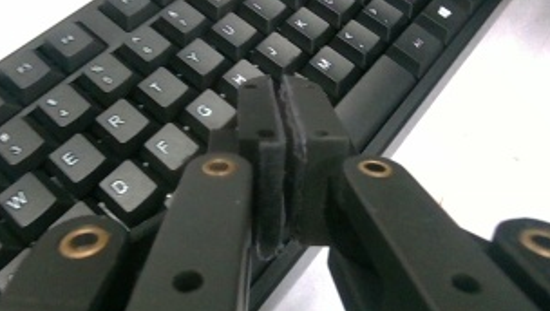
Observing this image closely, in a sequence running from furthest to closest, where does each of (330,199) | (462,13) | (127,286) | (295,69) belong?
1. (462,13)
2. (295,69)
3. (330,199)
4. (127,286)

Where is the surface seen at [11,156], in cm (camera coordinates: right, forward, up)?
(-8.5, 12.0, 0.0)

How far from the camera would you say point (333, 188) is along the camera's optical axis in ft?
0.27

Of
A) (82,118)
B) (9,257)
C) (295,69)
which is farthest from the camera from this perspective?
(295,69)

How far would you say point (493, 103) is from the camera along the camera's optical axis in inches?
6.88

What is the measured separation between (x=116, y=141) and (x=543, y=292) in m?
0.12

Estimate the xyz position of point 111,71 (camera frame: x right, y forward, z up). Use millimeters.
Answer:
(-60, 139, 31)

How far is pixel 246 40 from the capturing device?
154 millimetres

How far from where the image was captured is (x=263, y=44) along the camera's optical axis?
0.15 metres

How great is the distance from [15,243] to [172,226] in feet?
0.27

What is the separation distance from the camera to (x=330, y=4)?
168mm

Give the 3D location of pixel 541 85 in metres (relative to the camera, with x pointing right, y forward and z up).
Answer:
(0.119, 0.183, 0.031)

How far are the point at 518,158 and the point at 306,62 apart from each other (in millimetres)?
93

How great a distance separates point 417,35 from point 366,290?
0.13 meters

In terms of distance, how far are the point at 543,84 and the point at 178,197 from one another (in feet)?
0.60

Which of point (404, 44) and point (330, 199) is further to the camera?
point (404, 44)

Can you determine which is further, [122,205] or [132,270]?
[122,205]

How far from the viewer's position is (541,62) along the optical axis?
189 mm

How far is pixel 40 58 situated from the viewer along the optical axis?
5.44 inches

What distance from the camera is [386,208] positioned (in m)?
0.07

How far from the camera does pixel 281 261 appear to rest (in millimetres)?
121

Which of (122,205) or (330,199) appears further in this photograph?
(122,205)

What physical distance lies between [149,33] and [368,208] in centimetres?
11.8
